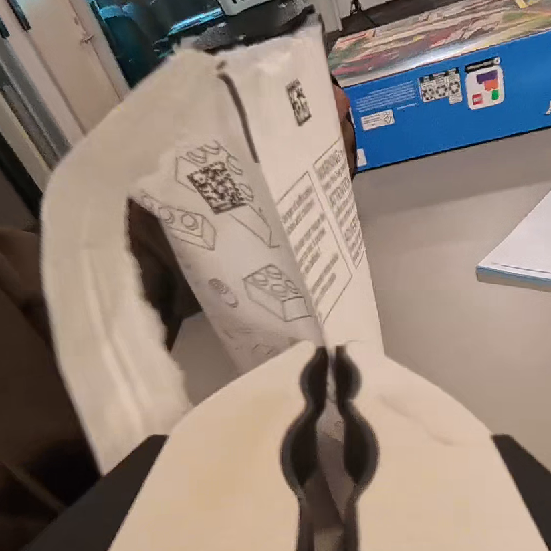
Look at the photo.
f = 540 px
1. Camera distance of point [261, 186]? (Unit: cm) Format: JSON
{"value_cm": 12.8}
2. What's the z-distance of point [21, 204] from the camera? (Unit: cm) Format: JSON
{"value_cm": 75.4}
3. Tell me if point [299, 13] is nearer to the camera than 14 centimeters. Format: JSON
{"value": false}
